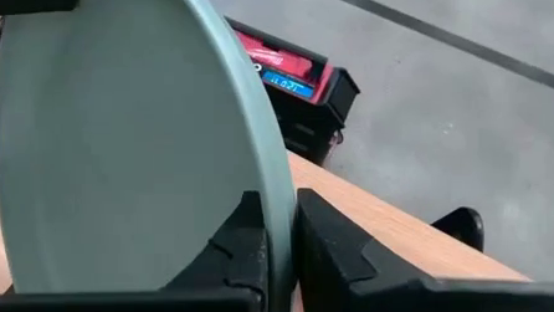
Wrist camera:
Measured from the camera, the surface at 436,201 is 140.4 cm away.
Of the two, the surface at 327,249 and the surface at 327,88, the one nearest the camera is the surface at 327,249.
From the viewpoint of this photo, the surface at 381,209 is 29.8 cm away.
